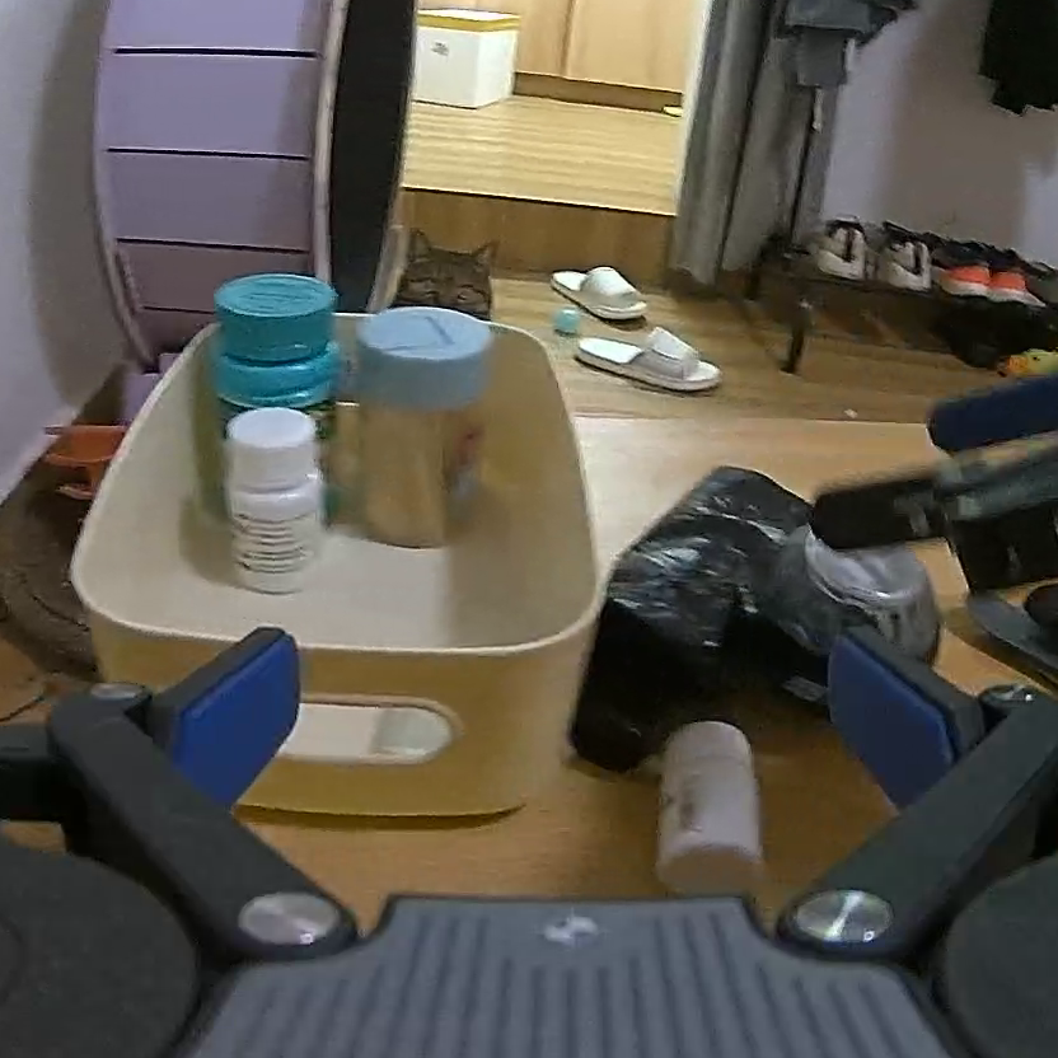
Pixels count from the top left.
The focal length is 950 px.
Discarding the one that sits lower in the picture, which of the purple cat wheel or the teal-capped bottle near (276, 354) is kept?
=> The purple cat wheel.
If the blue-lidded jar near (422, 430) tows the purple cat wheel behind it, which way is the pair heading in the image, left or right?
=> Right.
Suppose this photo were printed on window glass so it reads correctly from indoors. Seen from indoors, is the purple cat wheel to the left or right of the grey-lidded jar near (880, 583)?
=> Left.
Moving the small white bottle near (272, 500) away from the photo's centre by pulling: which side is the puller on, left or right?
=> Left.
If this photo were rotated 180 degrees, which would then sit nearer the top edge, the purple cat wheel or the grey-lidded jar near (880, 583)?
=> The grey-lidded jar.
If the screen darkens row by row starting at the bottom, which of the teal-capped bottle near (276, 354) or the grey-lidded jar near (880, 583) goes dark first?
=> The grey-lidded jar.
